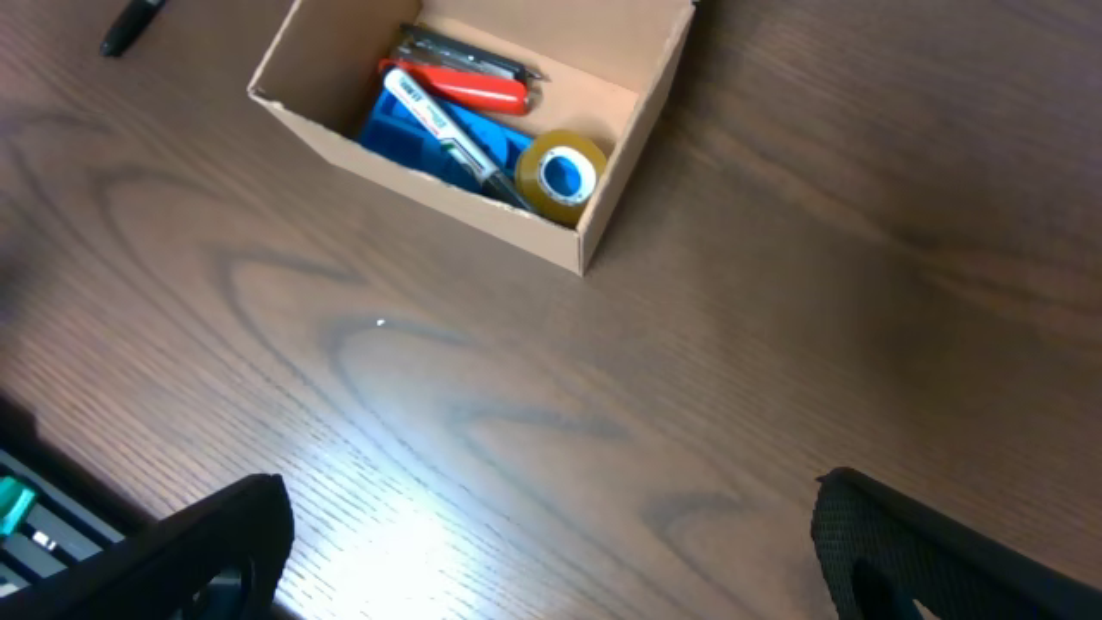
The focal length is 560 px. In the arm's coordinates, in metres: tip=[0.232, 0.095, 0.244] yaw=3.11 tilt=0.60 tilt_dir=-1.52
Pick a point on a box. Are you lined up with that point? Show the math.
Box: pixel (603, 45)
Going straight down, the gripper lands at: (571, 433)
Error right in the picture: about 0.021 m
Error up in the picture: about 0.236 m
Picture right, in the arm's axes = (cos(yaw), sin(yaw)) = (cos(3.11), sin(3.11)) = (-1.000, 0.032)
Picture up, in the arm's axes = (-sin(yaw), cos(yaw)) = (-0.032, -1.000)
Move = error right * picture right + error up * picture up = 0.021 * (-1.000, 0.032) + 0.236 * (-0.032, -1.000) = (-0.029, -0.235) m
New position = tip + move = (0.232, 0.095) + (-0.029, -0.235) = (0.203, -0.140) m
Distance to move = sqrt((-0.029)^2 + (-0.235)^2) = 0.237 m
Lined up (within 0.02 m)? 0.237 >= 0.02, so no
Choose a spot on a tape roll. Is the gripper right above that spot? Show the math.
Tape roll: pixel (560, 164)
Going straight down, the gripper lands at: (571, 433)
Error right in the picture: about -0.006 m
Error up in the picture: about 0.161 m
Picture right, in the arm's axes = (cos(yaw), sin(yaw)) = (cos(3.11), sin(3.11)) = (-1.000, 0.032)
Picture up, in the arm's axes = (-sin(yaw), cos(yaw)) = (-0.032, -1.000)
Move = error right * picture right + error up * picture up = -0.006 * (-1.000, 0.032) + 0.161 * (-0.032, -1.000) = (0.001, -0.161) m
New position = tip + move = (0.232, 0.095) + (0.001, -0.161) = (0.233, -0.066) m
Distance to move = sqrt(0.001^2 + (-0.161)^2) = 0.161 m
Lined up (within 0.02 m)? 0.161 >= 0.02, so no
